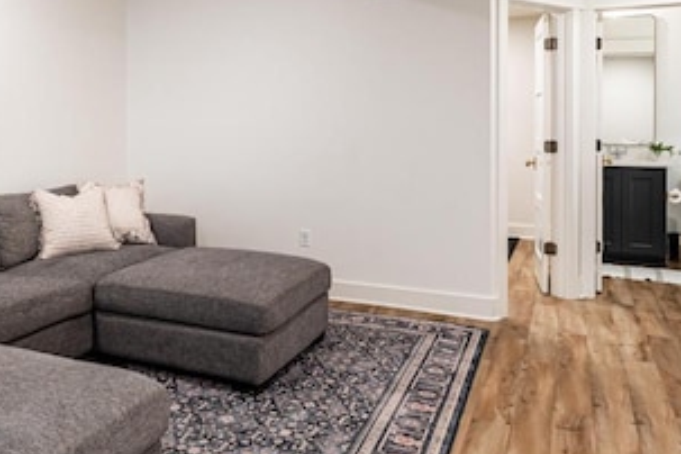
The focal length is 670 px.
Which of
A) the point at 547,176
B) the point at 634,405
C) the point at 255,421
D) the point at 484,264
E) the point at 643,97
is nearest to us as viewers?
the point at 255,421

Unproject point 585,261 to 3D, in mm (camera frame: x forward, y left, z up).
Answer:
(5159, -1626, -195)

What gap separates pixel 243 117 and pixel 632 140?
12.3 ft

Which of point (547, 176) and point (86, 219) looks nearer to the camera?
point (86, 219)

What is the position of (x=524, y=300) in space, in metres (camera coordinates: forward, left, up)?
(5.07, -1.20, -0.46)

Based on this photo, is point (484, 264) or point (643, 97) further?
point (643, 97)

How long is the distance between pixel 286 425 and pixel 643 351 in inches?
87.5

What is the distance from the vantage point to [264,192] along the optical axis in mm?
4782

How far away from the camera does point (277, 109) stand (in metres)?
4.66

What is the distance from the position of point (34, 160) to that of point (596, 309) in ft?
12.4

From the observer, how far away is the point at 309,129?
15.2ft

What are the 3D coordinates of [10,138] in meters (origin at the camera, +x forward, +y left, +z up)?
(3.83, 2.05, 0.54)

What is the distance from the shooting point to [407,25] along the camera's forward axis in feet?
14.3

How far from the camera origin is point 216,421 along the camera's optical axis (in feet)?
9.10

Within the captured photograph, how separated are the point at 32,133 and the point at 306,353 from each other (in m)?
2.20

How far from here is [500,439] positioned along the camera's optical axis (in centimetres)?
292

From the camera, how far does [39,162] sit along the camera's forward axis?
4.09 m

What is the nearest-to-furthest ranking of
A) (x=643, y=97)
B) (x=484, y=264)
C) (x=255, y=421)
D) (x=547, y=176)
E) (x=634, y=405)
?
(x=255, y=421) → (x=634, y=405) → (x=484, y=264) → (x=547, y=176) → (x=643, y=97)

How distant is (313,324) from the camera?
11.8ft

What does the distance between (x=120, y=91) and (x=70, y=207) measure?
4.91 feet

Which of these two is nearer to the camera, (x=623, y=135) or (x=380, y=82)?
(x=380, y=82)

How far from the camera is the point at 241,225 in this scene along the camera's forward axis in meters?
4.86

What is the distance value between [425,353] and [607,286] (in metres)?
2.37
